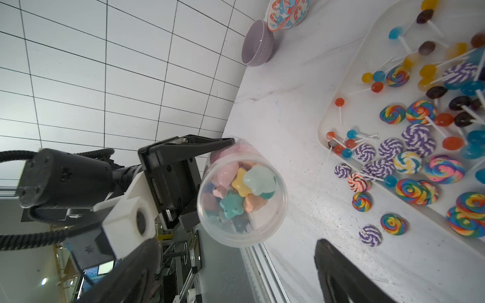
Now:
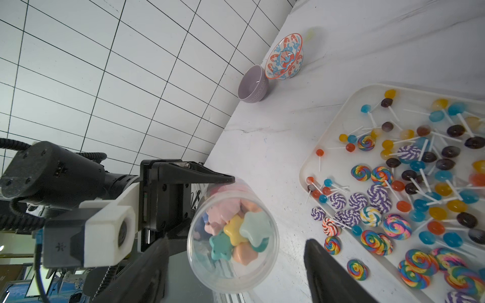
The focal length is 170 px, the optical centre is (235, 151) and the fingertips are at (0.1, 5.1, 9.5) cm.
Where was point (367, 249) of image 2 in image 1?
[405, 200]
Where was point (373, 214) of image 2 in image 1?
[410, 159]
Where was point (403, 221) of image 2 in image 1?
[452, 161]
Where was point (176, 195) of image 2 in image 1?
[183, 171]
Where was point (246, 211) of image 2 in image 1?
[250, 168]
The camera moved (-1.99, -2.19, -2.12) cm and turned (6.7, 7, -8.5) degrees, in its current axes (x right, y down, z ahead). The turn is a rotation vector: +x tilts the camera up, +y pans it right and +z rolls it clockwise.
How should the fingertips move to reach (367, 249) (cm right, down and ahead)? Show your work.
Same point in image 1: (405, 200)
Lens distortion: small, but non-square pixels can throw off triangulation
Depth ≈ 24.5 cm
Right of the camera ≈ 19.2 cm
Down from the camera ≈ 13.2 cm
From the fingertips = (right, down, depth) - fingertips = (19.2, 13.2, 24.5) - (0.1, 5.1, 9.5) = (19.1, 8.1, 15.0) cm
Between the fingers? no
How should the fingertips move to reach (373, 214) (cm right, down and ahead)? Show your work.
Same point in image 1: (410, 159)
Lens distortion: small, but non-square pixels can throw off triangulation
Depth ≈ 25.3 cm
Right of the camera ≈ 20.6 cm
Down from the camera ≈ 8.8 cm
From the fingertips = (right, down, depth) - fingertips = (20.6, 8.8, 25.3) - (0.1, 5.1, 9.5) = (20.5, 3.7, 15.8) cm
Between the fingers? no
